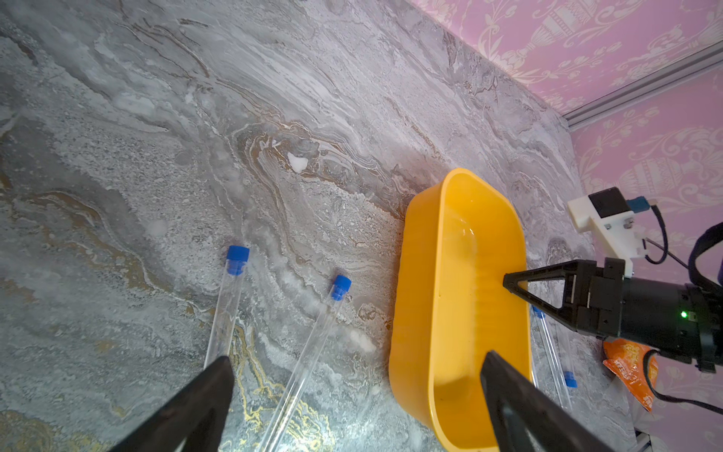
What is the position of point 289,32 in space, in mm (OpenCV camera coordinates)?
(-77, -199, 283)

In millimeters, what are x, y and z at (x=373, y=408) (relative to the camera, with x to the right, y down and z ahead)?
(15, 167, 243)

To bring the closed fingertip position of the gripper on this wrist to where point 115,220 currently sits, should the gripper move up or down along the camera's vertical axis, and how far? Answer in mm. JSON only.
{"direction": "up", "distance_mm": 51}

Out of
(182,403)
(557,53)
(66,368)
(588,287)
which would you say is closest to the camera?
(182,403)

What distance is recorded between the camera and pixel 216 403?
0.08m

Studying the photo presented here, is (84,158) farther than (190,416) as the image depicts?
Yes

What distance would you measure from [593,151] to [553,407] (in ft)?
2.91

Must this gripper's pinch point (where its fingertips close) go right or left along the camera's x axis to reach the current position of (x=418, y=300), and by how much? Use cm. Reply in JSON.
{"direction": "right", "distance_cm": 5.4}

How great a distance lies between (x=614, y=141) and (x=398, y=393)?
2.736 ft

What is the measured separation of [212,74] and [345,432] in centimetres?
32.4

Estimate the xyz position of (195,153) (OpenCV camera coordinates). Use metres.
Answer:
(-0.135, -0.053, 0.210)

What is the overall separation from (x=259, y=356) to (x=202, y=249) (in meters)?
0.09

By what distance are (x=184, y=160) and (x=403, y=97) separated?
11.11 inches

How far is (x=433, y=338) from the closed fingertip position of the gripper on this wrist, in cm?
12.8

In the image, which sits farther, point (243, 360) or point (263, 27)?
point (263, 27)

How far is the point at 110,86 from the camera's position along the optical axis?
190 mm

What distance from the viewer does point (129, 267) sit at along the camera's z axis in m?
0.17

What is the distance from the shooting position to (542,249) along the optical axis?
0.47 metres

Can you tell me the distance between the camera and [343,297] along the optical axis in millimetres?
249

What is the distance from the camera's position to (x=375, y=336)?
0.853ft

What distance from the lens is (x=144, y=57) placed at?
0.20 m

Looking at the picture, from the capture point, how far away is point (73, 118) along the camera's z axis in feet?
0.58

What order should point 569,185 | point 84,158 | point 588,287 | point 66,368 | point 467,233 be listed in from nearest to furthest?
point 66,368
point 84,158
point 588,287
point 467,233
point 569,185

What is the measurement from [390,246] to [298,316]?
0.409 feet

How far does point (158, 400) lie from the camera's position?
0.17m

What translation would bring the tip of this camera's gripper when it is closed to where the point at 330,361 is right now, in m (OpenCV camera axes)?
(-0.026, 0.068, 0.136)

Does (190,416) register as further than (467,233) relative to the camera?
No
